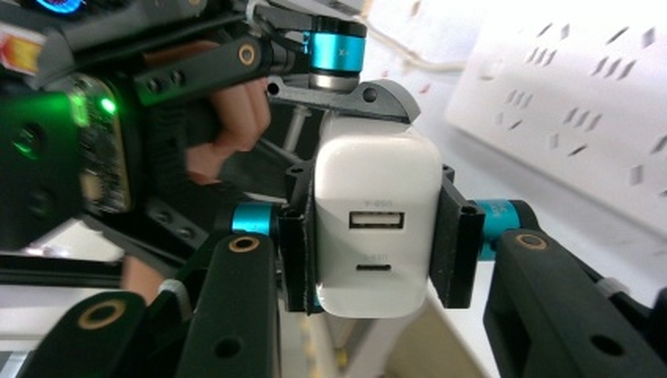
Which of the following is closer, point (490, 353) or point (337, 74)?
point (337, 74)

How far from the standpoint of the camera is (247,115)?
16.3 centimetres

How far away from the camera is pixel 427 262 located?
0.314 feet

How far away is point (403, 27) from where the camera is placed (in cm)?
40.1

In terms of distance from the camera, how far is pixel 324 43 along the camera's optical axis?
11.5 cm

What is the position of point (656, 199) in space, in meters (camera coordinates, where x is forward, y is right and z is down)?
(0.134, 0.128, 0.004)

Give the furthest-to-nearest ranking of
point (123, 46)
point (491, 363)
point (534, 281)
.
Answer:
point (491, 363)
point (123, 46)
point (534, 281)

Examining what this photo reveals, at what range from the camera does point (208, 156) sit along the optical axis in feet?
0.55

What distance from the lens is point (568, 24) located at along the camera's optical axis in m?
0.18

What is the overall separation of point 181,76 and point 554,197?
20.5 centimetres

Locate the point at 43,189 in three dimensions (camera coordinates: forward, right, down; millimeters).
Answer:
(111, -95, 0)

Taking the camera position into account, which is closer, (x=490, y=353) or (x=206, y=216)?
(x=206, y=216)

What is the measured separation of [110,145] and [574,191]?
0.744 ft

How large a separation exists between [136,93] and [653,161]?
20.2cm

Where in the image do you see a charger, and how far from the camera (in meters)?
[376, 226], 0.092 meters

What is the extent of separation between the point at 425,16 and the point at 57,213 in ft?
1.21

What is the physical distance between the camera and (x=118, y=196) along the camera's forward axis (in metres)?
0.13

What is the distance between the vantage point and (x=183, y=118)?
136 mm
